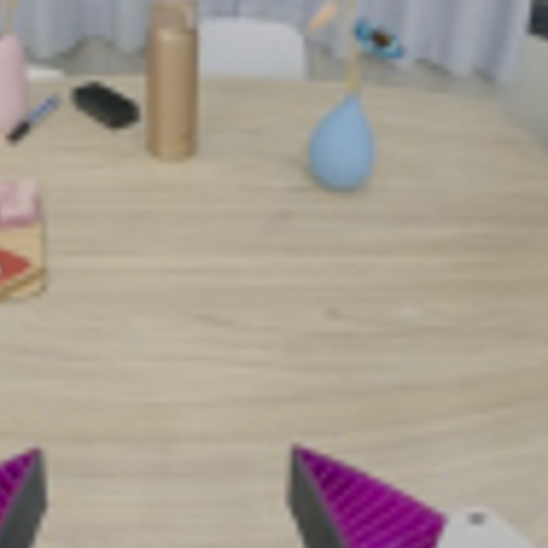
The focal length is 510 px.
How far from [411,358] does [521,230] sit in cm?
34.6

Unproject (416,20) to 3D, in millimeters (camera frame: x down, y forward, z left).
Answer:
(-667, 1218, -415)

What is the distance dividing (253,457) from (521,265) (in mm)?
449

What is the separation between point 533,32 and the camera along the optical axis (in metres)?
1.424

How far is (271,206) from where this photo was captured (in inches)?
23.98

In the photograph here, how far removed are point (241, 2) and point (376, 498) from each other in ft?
4.221

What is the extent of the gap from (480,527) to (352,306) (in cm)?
41.0

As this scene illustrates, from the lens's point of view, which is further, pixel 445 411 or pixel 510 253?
pixel 510 253

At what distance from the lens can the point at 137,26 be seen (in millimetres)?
1067

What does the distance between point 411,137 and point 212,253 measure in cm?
47.7

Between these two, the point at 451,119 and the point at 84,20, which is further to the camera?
the point at 84,20

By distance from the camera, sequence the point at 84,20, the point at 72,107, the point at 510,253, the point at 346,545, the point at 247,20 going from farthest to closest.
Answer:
1. the point at 247,20
2. the point at 84,20
3. the point at 72,107
4. the point at 510,253
5. the point at 346,545

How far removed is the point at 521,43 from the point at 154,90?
1308mm

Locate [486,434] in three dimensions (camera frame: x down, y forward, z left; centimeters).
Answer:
(14.2, 42.0, -20.0)

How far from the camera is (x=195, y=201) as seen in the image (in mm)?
596

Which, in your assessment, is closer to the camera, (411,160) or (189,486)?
(189,486)

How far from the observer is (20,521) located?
109mm

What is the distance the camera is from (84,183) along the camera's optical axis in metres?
0.588

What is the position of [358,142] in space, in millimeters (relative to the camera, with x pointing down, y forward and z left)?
(-158, 606, -107)

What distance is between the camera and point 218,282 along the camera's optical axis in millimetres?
502

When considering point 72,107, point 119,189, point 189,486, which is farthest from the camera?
point 72,107

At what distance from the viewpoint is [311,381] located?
17.06 inches

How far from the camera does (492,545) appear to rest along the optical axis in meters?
0.093
